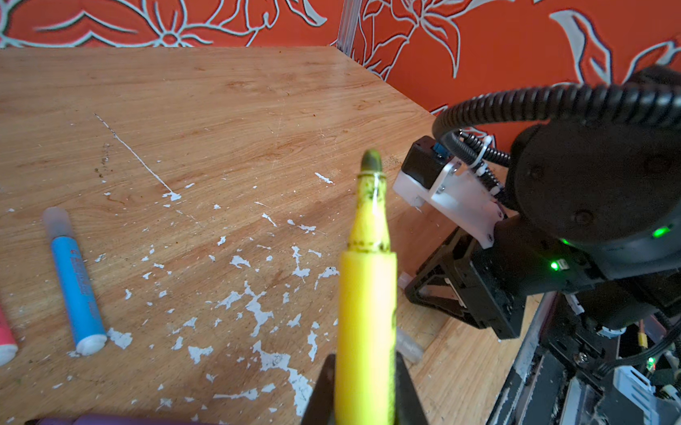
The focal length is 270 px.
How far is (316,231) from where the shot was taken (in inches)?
12.38

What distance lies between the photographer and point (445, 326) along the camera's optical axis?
26.8 cm

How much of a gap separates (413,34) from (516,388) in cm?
71.7

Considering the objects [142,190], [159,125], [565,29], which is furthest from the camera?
[565,29]

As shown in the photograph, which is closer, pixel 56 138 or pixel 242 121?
pixel 56 138

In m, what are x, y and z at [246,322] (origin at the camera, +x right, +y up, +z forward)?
(-0.078, -0.087, 0.233)

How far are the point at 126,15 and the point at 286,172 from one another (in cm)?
42.1

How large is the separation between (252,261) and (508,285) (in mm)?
223

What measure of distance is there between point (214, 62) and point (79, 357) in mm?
493

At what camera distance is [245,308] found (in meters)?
0.241

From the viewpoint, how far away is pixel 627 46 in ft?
1.388

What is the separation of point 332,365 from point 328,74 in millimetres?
644

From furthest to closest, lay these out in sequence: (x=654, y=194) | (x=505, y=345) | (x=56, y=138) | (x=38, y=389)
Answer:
1. (x=56, y=138)
2. (x=505, y=345)
3. (x=38, y=389)
4. (x=654, y=194)

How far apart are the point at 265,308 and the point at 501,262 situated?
196 mm

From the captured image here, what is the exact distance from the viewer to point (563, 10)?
46.4cm

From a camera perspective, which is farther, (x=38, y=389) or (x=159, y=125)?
(x=159, y=125)

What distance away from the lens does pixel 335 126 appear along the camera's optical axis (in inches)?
18.97

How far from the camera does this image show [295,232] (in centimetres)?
30.7

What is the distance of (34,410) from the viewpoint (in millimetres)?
177

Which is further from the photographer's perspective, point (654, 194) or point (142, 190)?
point (142, 190)

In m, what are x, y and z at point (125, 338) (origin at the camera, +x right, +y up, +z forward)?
(-0.156, -0.086, 0.209)

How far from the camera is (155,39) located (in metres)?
0.542

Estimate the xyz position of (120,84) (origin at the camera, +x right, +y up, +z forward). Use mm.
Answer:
(-319, 174, 419)
